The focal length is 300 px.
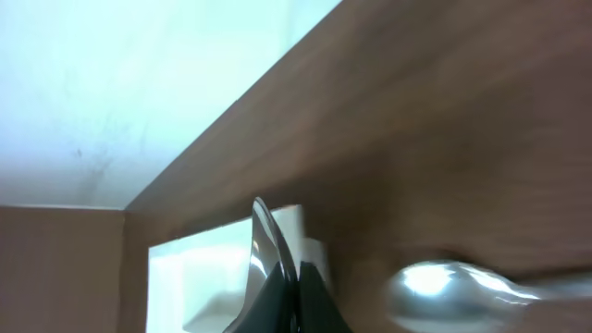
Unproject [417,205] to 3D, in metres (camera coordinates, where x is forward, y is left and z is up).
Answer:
(0.203, -0.084, -0.027)

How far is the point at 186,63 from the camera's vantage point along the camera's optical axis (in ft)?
1.148

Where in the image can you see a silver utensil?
[264,241]

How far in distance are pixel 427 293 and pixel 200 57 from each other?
320mm

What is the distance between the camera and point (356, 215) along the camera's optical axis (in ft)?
0.797

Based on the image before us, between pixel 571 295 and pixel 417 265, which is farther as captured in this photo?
pixel 417 265

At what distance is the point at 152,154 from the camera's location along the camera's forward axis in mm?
602

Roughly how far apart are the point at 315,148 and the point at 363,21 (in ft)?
0.393

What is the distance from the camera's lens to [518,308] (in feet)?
0.501

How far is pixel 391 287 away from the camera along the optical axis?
19.3 cm

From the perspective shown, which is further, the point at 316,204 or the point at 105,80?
the point at 105,80

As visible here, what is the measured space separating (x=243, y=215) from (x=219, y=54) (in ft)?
0.647

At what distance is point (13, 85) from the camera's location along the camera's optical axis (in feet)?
1.201

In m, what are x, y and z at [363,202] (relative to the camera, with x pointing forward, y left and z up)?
(0.240, -0.056, -0.029)

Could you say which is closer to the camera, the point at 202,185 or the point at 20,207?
the point at 202,185

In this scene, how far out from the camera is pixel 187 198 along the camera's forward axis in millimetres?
551

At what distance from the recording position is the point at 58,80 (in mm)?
362

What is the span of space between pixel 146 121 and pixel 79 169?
12.29 inches
